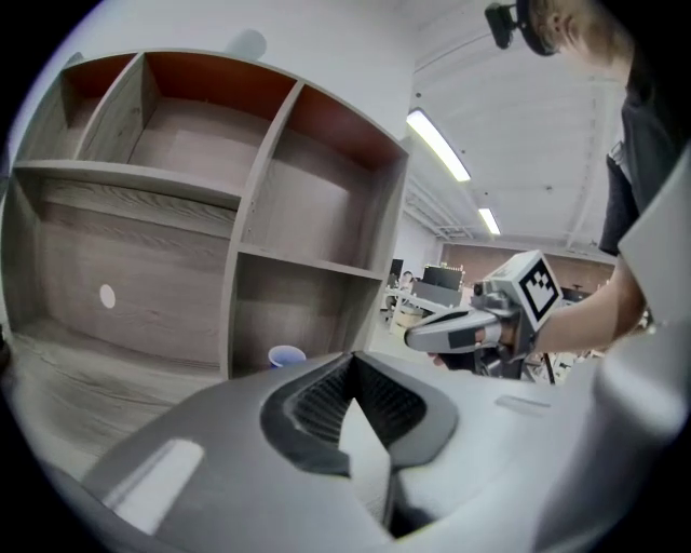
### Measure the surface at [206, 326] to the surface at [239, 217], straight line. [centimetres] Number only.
25.0

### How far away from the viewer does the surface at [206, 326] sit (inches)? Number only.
10.2

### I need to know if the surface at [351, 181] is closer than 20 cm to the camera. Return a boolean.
false

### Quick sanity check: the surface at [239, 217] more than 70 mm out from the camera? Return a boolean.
true

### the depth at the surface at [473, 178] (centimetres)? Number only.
207.1

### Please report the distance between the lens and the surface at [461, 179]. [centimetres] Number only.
170.0

